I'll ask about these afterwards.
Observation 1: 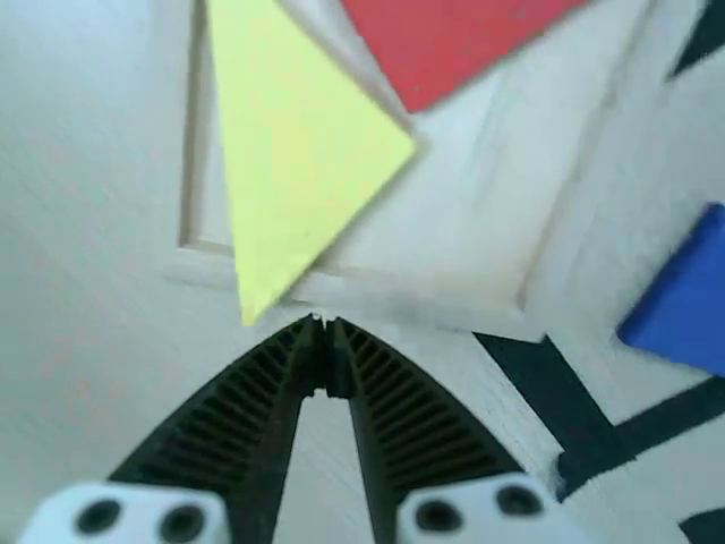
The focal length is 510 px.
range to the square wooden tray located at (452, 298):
6 inches.
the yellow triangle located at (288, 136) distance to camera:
5 inches.
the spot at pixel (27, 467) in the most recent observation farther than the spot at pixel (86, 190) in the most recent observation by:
2 inches.
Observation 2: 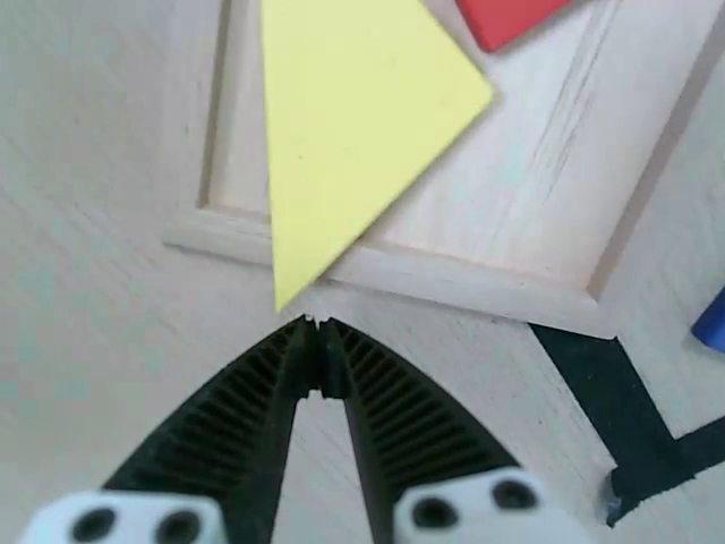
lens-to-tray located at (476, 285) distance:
6 inches.
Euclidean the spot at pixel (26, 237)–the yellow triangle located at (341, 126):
3 inches.
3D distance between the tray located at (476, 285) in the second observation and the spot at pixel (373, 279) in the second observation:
1 inch.
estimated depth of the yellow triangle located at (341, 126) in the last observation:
5 inches.
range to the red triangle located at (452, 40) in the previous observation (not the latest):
5 inches.
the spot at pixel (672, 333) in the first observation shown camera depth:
6 inches.
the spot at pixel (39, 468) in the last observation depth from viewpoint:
7 inches.
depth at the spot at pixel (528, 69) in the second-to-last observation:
5 inches.
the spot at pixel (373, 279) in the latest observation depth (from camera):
6 inches.
